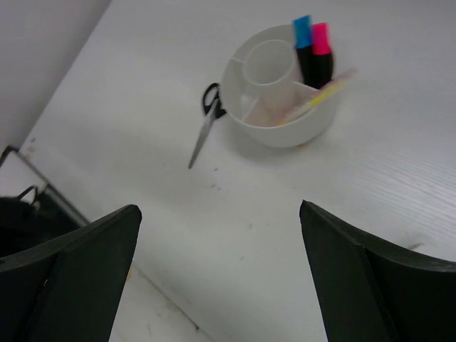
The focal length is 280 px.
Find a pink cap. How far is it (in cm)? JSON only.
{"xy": [320, 39], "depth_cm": 32.2}
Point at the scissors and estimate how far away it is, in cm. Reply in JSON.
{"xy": [212, 110], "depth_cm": 48.2}
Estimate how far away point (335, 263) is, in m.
0.099
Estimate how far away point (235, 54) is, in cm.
38.4
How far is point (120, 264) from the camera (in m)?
0.123
